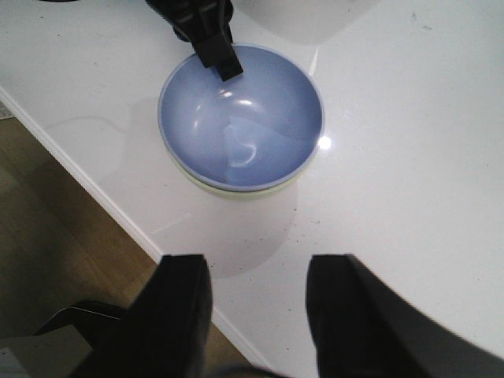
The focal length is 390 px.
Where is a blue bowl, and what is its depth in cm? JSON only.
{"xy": [244, 133], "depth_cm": 37.1}
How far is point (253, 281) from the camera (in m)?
0.33
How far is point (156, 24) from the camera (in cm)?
45.0
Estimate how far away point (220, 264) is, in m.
0.33
